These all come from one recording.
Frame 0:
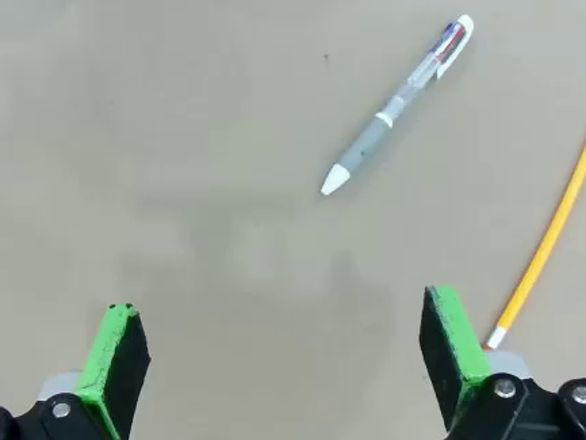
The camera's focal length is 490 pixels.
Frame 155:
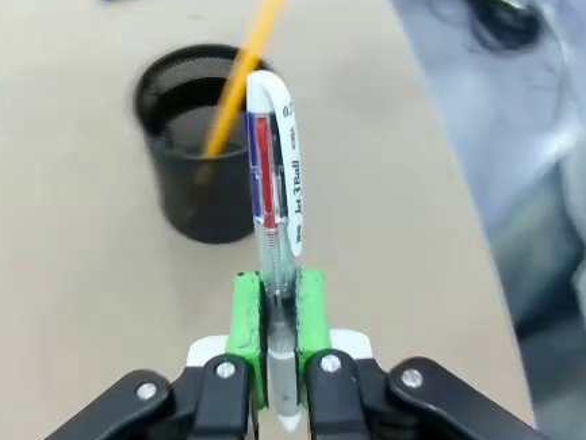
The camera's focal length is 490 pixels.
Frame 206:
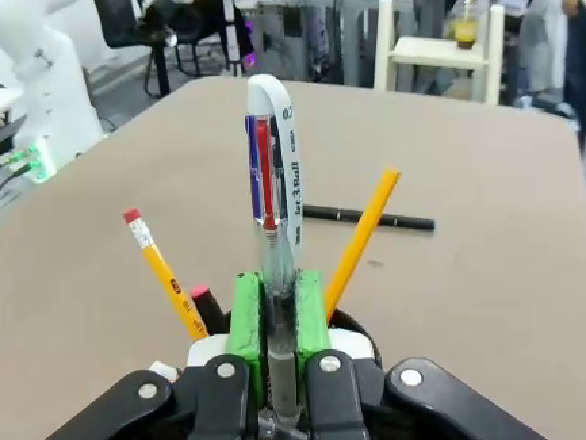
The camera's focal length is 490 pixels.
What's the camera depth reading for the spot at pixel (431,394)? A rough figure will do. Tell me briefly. Its depth is about 9 centimeters.
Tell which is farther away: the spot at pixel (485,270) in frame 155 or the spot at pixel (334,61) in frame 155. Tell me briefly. Farther: the spot at pixel (334,61) in frame 155
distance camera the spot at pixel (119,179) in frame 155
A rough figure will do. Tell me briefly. The camera is 34 centimeters from the spot at pixel (119,179) in frame 155.
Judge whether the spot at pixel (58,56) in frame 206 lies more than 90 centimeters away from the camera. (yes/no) No.
